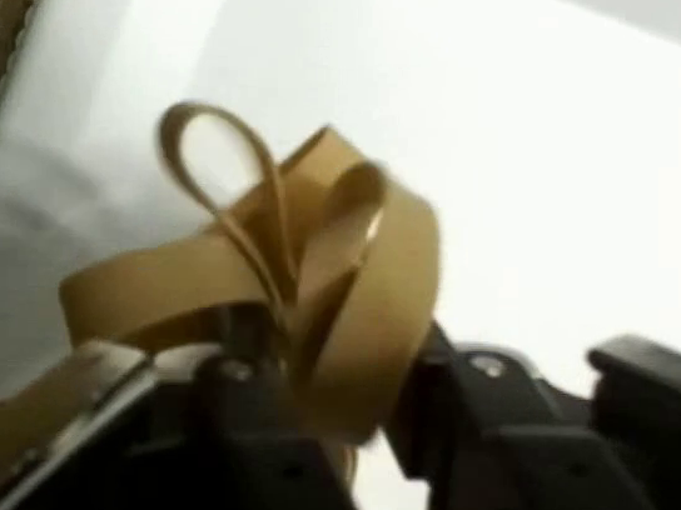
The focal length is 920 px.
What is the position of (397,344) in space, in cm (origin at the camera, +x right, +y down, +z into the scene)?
(0.8, 1.3, 14.3)

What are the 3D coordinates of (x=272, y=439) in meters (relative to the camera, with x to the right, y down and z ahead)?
(-0.008, 0.021, 0.103)

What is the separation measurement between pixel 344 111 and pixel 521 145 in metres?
0.046

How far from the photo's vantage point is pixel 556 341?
0.249 m

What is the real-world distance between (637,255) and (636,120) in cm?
3.4

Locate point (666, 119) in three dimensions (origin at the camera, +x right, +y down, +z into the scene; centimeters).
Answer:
(8.0, -3.4, 25.2)

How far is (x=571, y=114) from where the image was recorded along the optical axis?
0.812 feet

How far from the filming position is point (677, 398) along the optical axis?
0.127m

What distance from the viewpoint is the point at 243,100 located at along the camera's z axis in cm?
22.9

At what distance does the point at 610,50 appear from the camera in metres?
0.248

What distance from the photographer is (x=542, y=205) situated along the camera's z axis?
247 millimetres

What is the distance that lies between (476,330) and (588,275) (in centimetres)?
3.2

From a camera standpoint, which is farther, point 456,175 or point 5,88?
point 456,175

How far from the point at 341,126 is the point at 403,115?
1.6 centimetres

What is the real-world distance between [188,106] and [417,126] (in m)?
0.059

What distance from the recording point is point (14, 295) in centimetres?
21.7

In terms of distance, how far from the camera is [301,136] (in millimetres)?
233

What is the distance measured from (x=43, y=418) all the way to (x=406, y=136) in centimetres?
14.9

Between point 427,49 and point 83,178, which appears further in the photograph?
point 427,49

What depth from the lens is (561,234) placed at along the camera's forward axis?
24.9 cm

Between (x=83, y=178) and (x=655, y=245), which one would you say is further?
(x=655, y=245)
